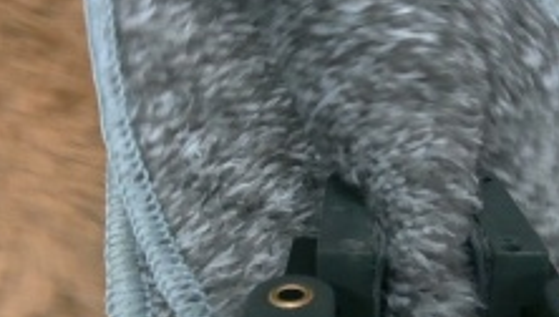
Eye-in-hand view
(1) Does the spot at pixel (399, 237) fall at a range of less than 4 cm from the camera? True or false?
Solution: false
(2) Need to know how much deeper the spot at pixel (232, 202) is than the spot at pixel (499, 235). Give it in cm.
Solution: approx. 2.6 cm
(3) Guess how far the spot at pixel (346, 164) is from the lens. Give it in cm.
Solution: approx. 9.0 cm
